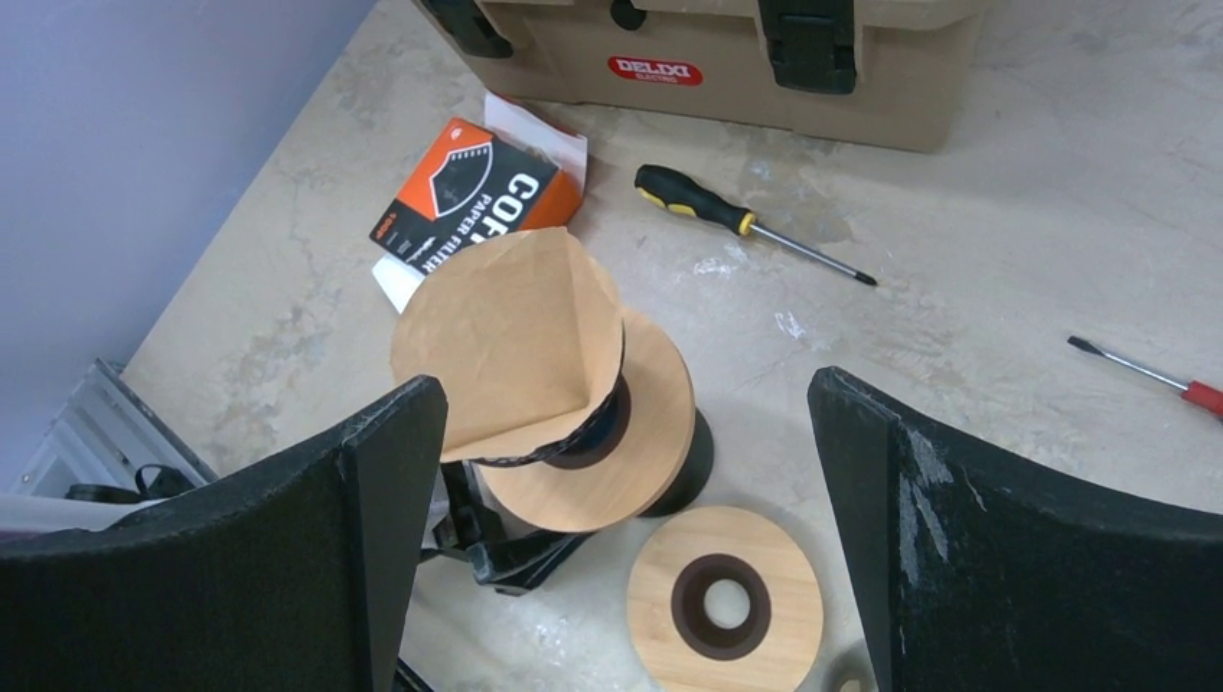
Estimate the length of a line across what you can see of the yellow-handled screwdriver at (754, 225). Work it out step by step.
True span ≈ 19.2 cm
Endpoints: (636, 175), (870, 275)
Span in the image = √((870 − 636)² + (275 − 175)²) = 254 px
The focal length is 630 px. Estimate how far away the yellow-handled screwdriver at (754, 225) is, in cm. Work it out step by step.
Depth = focal length × true span ÷ span in the image = 630 × 19.2 ÷ 254 = 47.6 cm
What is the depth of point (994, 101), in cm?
44.4
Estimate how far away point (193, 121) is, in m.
0.64
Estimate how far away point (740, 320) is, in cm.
45.6
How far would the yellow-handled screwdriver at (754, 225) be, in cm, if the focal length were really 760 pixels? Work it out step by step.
Depth = focal length × true span ÷ span in the image = 760 × 19.2 ÷ 254 = 57.4 cm
